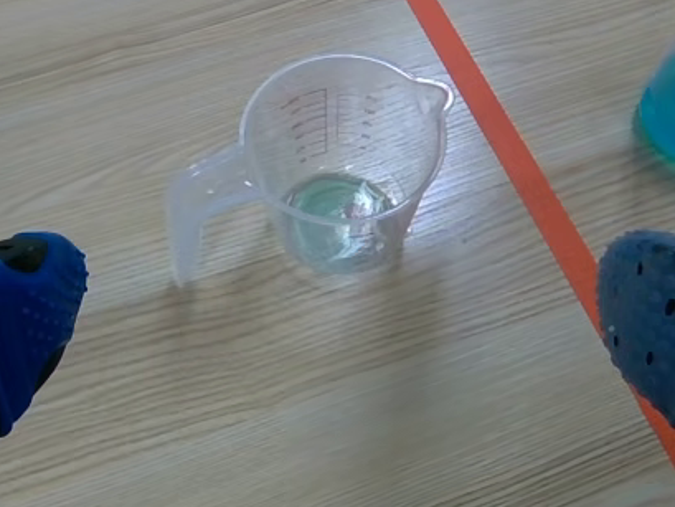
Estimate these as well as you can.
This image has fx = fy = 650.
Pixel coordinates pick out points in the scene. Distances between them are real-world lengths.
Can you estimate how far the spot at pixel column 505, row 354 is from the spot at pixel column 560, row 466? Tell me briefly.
approx 5.8 cm
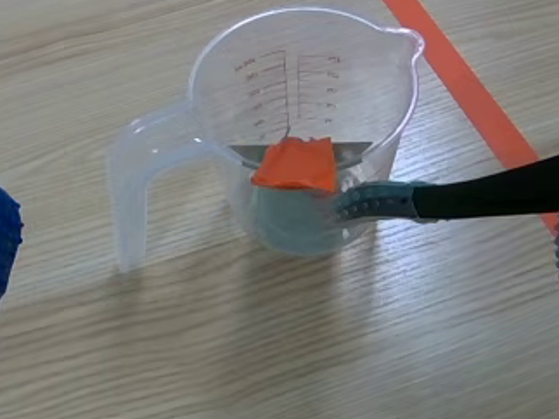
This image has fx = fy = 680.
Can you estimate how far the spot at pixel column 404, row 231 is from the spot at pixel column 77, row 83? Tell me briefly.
approx 21.2 cm
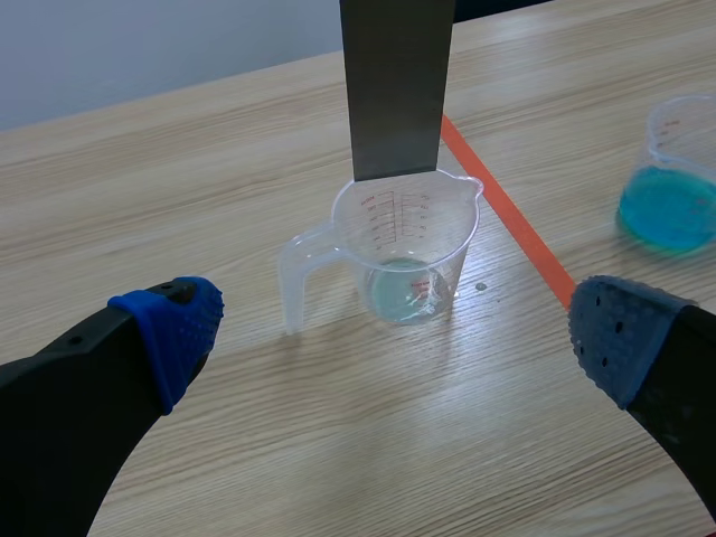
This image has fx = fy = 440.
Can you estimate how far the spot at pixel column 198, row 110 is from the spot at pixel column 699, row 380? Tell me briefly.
approx 55.6 cm
